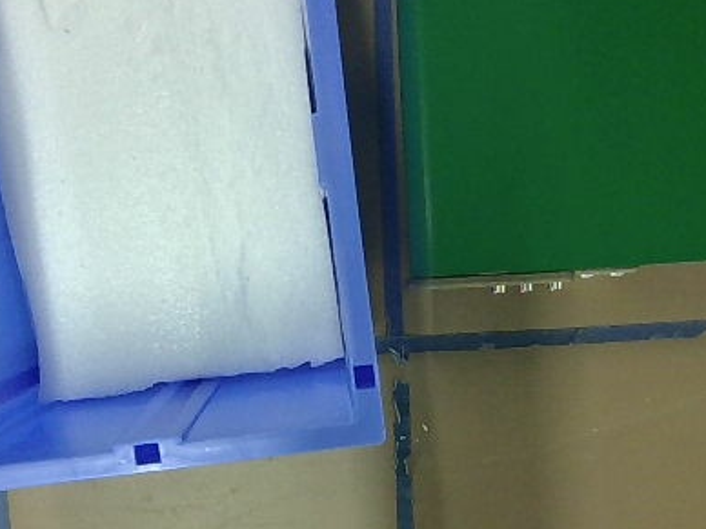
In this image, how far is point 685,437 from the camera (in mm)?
499

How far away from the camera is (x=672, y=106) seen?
416 millimetres

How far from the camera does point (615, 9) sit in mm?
413

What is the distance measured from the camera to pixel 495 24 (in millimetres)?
412

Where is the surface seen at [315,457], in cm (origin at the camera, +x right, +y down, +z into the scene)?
(-2.2, 11.4, 49.2)

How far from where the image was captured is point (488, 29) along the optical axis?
412mm

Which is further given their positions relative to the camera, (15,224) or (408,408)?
(408,408)

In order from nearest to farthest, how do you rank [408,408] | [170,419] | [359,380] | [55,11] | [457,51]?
[359,380] < [170,419] < [457,51] < [55,11] < [408,408]

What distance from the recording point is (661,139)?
417 millimetres

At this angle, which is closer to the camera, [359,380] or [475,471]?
[359,380]

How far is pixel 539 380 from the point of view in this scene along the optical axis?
0.494 m

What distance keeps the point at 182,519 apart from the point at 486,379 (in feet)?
0.652

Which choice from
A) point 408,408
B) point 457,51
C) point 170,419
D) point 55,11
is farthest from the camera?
point 408,408

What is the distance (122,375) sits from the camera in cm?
45.2

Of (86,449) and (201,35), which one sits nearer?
(86,449)

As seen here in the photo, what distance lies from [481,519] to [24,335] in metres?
0.283

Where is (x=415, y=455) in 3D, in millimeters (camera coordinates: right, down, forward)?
(37, 113, 494)

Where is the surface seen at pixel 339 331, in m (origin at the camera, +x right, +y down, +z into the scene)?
(-0.007, 0.037, 0.455)

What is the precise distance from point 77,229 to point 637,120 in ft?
0.948

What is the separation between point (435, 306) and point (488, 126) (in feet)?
0.392

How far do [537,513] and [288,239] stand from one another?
22.3 cm

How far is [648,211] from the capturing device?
417 mm
